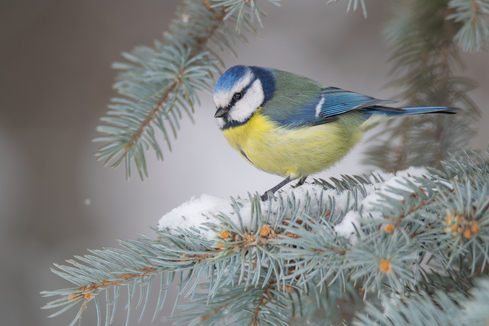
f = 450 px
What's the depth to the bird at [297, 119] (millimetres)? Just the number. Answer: 203
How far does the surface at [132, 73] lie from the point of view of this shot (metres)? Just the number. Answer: 0.187
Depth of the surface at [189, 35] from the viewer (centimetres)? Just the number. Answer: 18.9
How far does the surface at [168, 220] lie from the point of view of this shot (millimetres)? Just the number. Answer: 148
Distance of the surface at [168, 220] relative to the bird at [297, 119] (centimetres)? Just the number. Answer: 8.3
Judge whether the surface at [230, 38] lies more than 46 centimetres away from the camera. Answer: No
